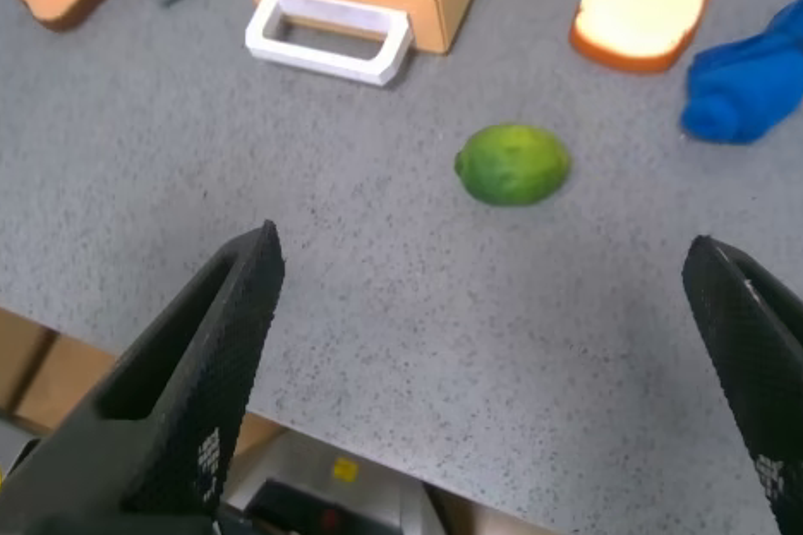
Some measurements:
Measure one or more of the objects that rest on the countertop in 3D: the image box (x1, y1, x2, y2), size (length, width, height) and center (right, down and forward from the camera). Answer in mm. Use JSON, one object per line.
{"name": "green lime", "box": [455, 123, 570, 206], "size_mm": [83, 53, 58], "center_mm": [85, -70, 429]}

